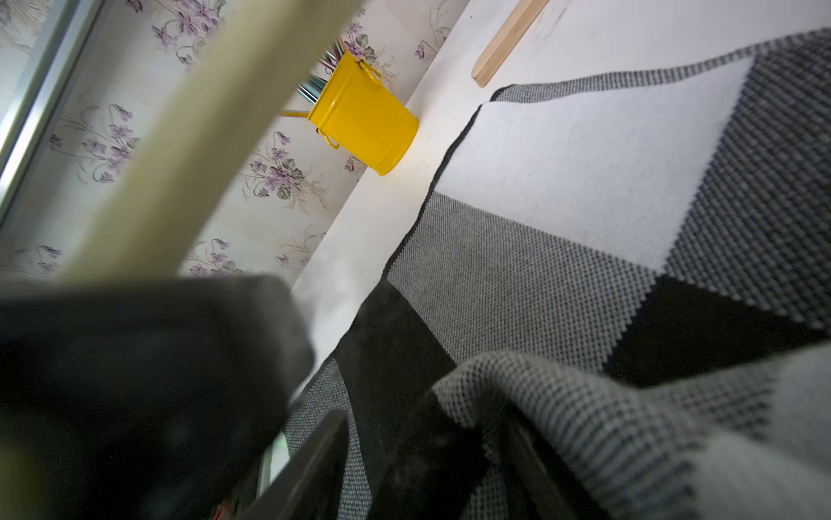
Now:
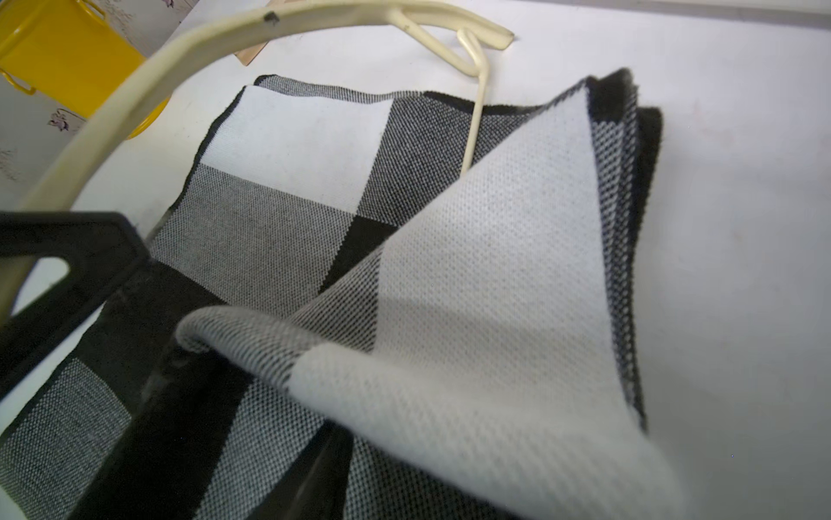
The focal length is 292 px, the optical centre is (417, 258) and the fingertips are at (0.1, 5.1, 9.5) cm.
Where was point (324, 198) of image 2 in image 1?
[591, 237]
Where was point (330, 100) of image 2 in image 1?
[596, 94]
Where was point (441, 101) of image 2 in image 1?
out of view
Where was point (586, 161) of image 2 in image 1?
out of view
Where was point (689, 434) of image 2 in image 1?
out of view
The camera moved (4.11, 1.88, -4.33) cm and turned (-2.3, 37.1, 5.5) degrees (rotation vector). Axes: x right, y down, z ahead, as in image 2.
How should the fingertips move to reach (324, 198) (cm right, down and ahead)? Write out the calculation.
Same point in image 1: (591, 237)
Lens distortion: small
Without the rotation = (591, 237) rotated by (2.3, -37.1, -5.5) degrees = (382, 223)
Parallax in x = 382 − 324 = 58 px
Pixels from centre = 382 − 417 = -35 px
Depth = (focal length × move right − pixels from centre × move ahead) / parallax = (292 × 4.11 − (-35) × (-4.33)) / 58 = (1200.12 − 151.55) / 58 = 1048.57 / 58 = 18.1 cm
Right of the camera ≈ -5.8 cm
Down from the camera ≈ -3.5 cm
From the fingertips = (right, down, depth) − fingertips = (-5.8, -3.5, 18.1) − (0.1, 5.1, 9.5) = (-5.9, -8.6, 8.6) cm
Between the fingers? no
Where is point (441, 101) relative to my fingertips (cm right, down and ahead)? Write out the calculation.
Same point in image 1: out of view, so can't triangulate
Depth by eye ≈ 17.3 cm
Right of the camera ≈ 1.4 cm
Down from the camera ≈ -8.7 cm
From the fingertips = (right, down, depth) − fingertips = (1.4, -8.7, 17.3) − (0.1, 5.1, 9.5) = (1.3, -13.8, 7.8) cm
Between the fingers? no
